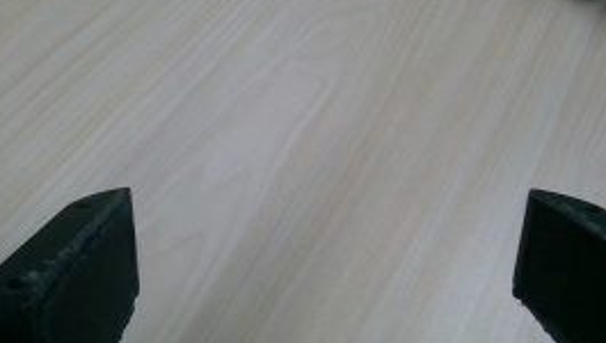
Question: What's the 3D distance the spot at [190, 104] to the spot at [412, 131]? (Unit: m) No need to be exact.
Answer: 0.12m

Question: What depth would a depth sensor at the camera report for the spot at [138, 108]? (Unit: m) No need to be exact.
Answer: 0.27m

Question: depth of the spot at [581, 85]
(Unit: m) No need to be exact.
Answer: 0.31m

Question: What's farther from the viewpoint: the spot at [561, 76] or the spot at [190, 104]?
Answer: the spot at [561, 76]

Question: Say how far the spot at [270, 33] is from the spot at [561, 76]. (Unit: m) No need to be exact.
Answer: 0.18m

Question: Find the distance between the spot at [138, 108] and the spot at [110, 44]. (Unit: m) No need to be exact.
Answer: 0.05m

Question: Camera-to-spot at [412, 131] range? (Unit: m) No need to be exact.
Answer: 0.28m

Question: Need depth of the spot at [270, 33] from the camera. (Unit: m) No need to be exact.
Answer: 0.30m

